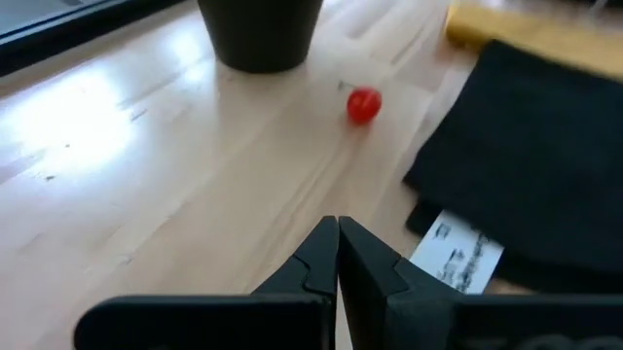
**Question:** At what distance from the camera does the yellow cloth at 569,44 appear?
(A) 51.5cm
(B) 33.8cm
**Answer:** (B) 33.8cm

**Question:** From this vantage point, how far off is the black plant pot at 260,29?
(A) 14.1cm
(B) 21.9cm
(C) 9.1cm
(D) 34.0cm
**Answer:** (B) 21.9cm

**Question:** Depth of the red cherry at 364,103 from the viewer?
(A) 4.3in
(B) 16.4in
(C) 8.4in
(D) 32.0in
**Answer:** (C) 8.4in

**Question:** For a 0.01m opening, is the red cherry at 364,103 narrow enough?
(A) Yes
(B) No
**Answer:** (B) No

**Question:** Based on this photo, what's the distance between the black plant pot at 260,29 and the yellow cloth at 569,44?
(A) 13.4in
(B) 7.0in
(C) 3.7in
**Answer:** (A) 13.4in

